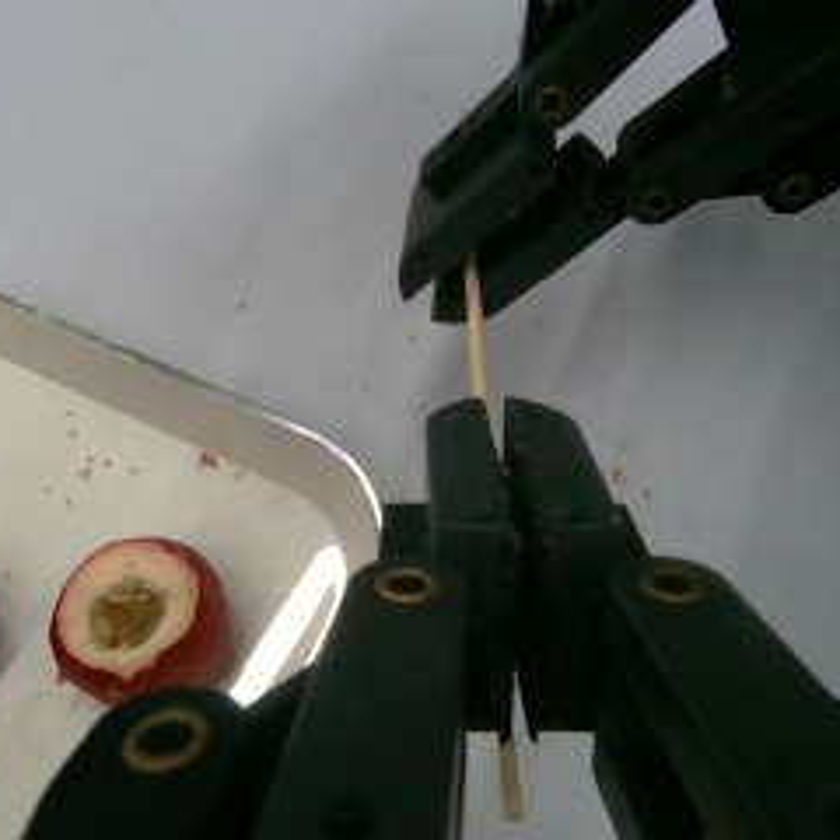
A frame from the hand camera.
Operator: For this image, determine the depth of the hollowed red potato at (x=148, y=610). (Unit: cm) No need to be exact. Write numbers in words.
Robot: Fourteen centimetres.
